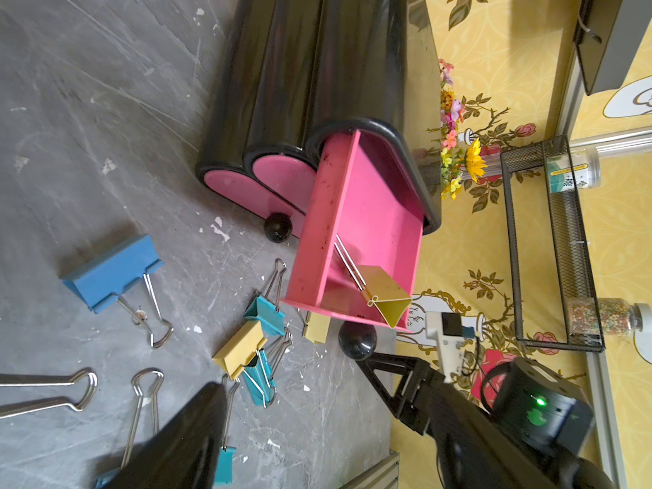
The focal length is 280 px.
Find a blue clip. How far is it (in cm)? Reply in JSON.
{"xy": [102, 280], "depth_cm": 17.5}
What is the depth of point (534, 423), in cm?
26.0
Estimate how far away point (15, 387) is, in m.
0.15
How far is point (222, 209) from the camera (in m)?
0.28
